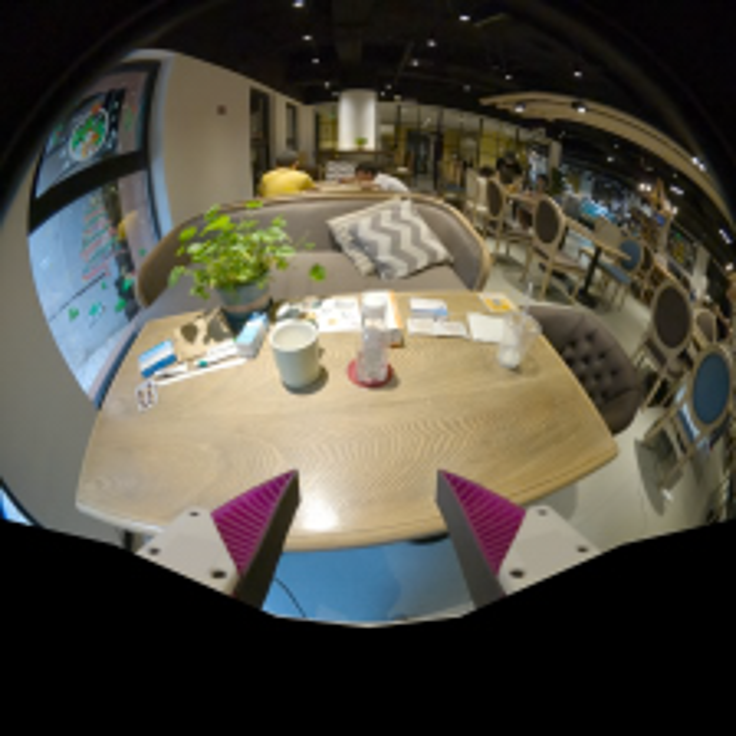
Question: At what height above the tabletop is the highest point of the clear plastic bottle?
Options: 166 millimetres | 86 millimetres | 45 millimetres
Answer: 166 millimetres

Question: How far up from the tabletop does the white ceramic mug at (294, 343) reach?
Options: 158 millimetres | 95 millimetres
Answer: 95 millimetres

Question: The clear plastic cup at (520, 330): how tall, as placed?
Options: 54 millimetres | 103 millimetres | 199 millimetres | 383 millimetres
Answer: 103 millimetres

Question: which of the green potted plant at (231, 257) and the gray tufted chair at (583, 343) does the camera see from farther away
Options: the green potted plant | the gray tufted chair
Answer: the gray tufted chair

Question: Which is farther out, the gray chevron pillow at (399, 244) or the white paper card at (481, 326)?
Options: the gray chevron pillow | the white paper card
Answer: the gray chevron pillow

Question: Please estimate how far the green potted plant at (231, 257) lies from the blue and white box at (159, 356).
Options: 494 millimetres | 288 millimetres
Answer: 288 millimetres

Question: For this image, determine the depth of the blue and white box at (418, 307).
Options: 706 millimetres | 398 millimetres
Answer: 706 millimetres

